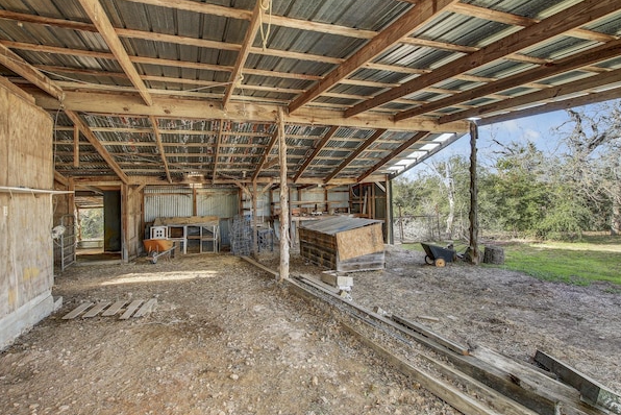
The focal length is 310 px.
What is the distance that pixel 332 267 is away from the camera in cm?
826

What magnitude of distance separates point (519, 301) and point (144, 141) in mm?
9379

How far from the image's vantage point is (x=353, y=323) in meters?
4.30

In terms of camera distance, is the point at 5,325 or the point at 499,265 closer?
the point at 5,325

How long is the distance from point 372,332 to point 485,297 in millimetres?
3110

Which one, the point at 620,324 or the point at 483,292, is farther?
the point at 483,292

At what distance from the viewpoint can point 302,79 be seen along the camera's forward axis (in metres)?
5.47

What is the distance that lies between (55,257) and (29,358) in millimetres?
7336

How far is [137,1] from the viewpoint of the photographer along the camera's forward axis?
3.00 meters

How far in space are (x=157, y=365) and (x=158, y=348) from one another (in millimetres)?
420

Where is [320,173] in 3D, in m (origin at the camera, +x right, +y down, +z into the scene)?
(0.41, -1.43, 13.01)

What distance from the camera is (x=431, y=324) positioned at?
14.7 ft

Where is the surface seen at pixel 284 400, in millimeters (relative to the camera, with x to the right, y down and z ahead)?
(-228, 1712, 2685)

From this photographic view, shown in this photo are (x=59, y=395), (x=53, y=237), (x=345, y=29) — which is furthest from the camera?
(x=53, y=237)

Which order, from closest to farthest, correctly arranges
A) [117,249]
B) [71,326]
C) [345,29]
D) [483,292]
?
[345,29]
[71,326]
[483,292]
[117,249]

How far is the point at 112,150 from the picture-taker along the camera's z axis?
863 cm

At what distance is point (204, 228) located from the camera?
13167mm

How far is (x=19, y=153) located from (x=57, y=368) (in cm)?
294

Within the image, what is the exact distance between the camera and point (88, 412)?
8.18 ft

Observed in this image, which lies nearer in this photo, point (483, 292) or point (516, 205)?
point (483, 292)

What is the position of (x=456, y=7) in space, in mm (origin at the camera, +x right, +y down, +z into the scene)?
(1463, -1996, 3108)

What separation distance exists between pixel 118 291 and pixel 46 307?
159 centimetres

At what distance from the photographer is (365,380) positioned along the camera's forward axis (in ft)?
9.84
